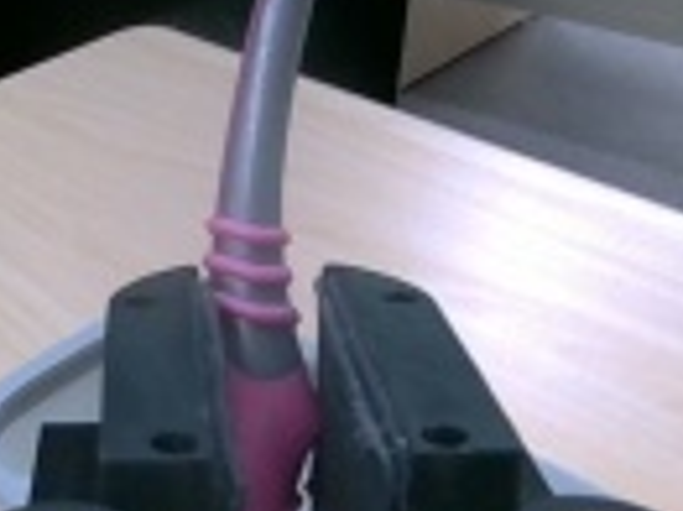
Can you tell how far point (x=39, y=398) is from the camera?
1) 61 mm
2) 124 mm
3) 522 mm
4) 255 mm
4

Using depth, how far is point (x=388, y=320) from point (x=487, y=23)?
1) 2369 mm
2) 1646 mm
1

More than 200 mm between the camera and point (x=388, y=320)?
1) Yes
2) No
2

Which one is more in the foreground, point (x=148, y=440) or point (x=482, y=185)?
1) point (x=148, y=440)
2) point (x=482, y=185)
1

